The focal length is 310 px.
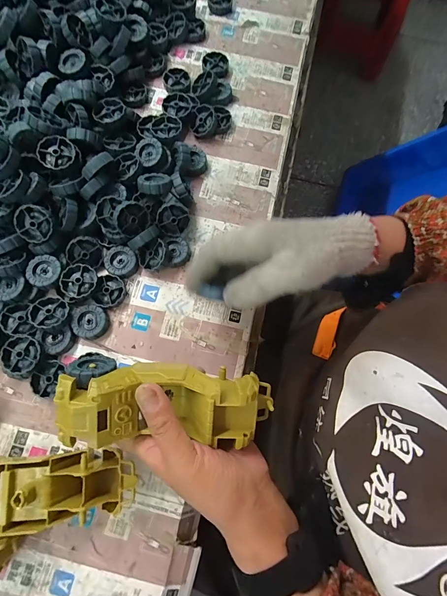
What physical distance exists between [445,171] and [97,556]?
1.243m

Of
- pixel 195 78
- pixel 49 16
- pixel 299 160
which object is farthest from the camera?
pixel 299 160

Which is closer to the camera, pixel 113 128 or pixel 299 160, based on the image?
pixel 113 128

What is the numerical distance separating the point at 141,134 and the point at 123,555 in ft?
1.563

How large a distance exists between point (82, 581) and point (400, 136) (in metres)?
1.656

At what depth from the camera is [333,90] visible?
1.197 meters

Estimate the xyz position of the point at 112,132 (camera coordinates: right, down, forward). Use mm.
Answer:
(-142, -212, 398)

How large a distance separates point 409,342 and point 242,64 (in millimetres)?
466

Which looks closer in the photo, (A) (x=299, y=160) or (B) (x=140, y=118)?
(B) (x=140, y=118)

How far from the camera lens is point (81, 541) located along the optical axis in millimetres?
307

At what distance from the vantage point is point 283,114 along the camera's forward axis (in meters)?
0.454

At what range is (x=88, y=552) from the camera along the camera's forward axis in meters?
0.305

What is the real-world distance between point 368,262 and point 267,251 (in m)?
0.101

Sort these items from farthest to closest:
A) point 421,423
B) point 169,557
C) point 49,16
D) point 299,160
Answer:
point 299,160 > point 49,16 > point 169,557 > point 421,423

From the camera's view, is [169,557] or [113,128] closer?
[169,557]

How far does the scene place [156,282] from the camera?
1.252 ft

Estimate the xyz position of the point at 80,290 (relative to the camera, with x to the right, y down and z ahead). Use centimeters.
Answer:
(-16.2, -0.8, 35.4)

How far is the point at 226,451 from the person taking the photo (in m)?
0.250

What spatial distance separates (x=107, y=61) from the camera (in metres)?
0.426

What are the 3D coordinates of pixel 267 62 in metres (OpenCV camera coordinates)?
(0.067, -0.358, 0.473)

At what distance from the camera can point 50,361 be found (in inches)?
13.43

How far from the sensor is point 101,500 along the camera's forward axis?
0.924 ft

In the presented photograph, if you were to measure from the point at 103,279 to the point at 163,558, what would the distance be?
0.296m
